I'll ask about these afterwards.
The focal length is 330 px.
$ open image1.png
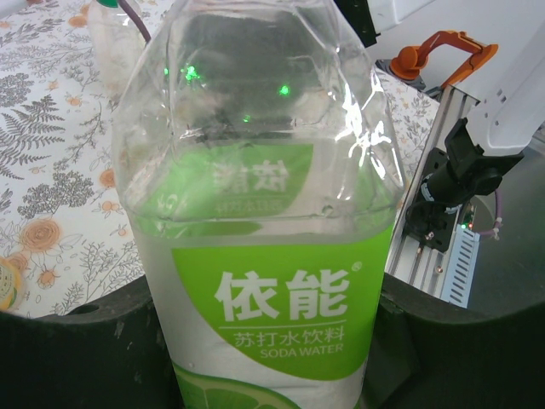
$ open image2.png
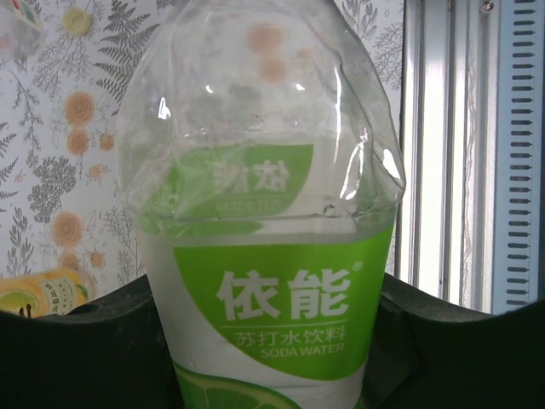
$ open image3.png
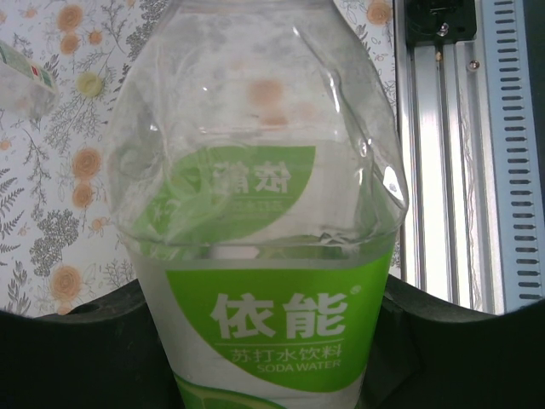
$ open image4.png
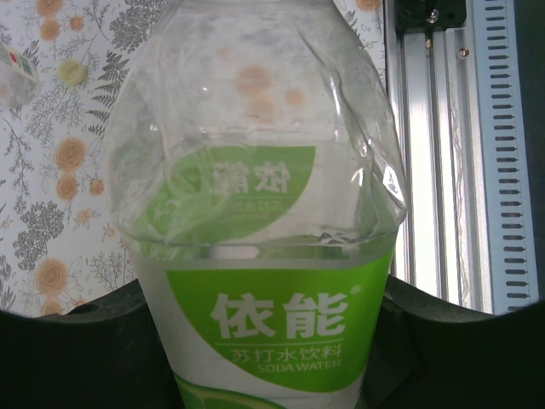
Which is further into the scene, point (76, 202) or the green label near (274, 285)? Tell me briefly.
Looks like point (76, 202).
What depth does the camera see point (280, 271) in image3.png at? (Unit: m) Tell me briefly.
0.061 meters, roughly.
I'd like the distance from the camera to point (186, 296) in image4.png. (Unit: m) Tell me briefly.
Estimated at 0.066 meters.
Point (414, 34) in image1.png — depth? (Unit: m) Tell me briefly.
Around 0.675 meters.
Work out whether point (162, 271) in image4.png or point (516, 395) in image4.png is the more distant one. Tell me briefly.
It would be point (162, 271) in image4.png.
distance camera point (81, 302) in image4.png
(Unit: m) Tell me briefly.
I'd say 0.375 meters.
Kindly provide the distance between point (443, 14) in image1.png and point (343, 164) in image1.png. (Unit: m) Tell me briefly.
Straight line: 0.739 meters.
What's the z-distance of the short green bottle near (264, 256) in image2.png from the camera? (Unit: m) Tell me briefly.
Its depth is about 0.061 meters.
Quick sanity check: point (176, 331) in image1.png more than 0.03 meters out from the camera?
Yes.
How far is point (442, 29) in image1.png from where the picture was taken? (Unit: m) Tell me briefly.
It's roughly 0.646 meters from the lens.
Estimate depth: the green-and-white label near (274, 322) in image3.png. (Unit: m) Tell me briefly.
It's about 0.066 meters away.
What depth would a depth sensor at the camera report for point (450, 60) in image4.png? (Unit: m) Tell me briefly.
Somewhere near 0.353 meters.
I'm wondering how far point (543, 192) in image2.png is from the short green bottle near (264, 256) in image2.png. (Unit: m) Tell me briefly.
Close to 0.375 meters.
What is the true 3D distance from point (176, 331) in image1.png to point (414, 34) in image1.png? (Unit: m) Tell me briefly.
About 0.778 meters, straight-line.
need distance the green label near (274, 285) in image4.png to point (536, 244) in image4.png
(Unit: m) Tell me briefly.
Estimated: 0.361 meters.
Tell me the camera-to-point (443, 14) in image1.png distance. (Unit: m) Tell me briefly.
I'd say 0.626 meters.
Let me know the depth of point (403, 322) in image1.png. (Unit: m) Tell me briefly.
0.067 meters or so.
